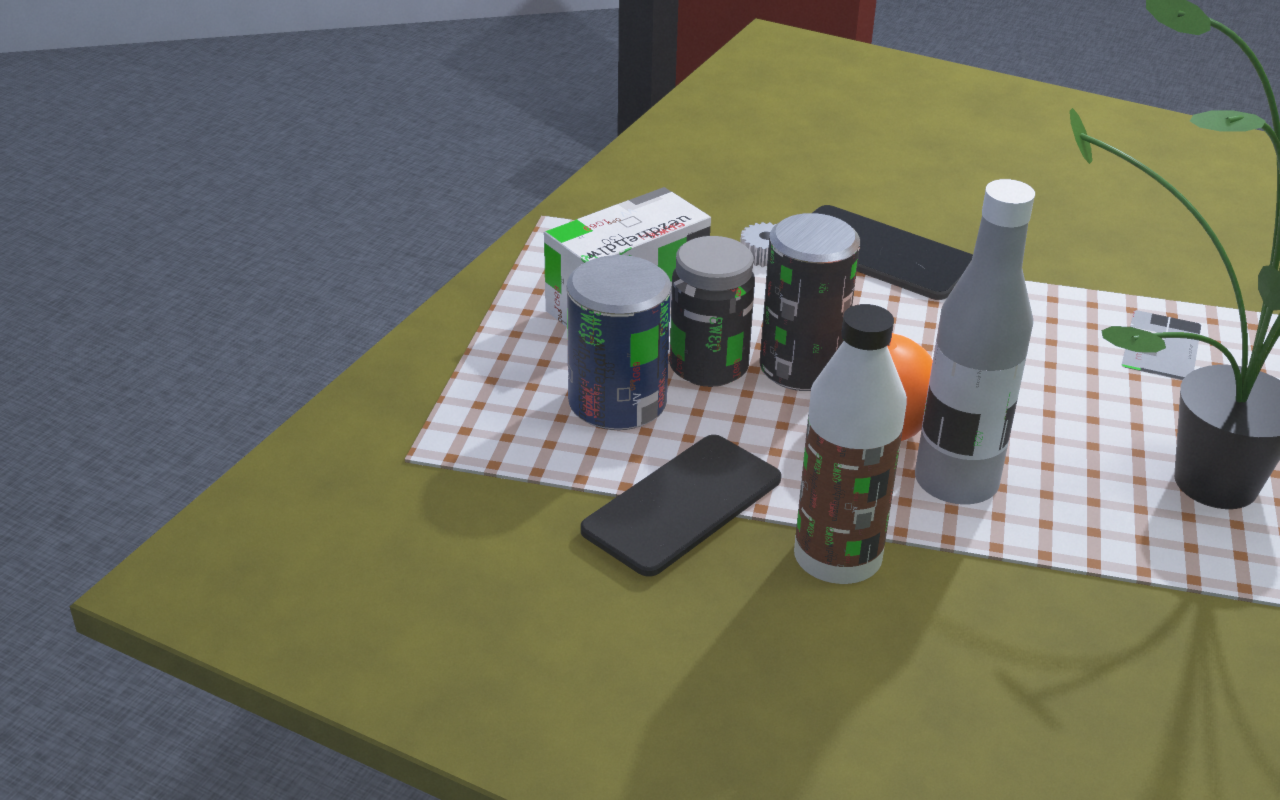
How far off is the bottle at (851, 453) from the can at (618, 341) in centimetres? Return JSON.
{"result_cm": 21.2}

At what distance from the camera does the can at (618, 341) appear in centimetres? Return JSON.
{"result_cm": 107.2}

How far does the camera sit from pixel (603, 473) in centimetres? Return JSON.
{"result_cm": 108.5}

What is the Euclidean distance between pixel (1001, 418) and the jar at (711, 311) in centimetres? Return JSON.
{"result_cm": 22.6}

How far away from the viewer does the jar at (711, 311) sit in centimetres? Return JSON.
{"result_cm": 112.1}

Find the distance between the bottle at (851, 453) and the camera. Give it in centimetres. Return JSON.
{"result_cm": 93.4}

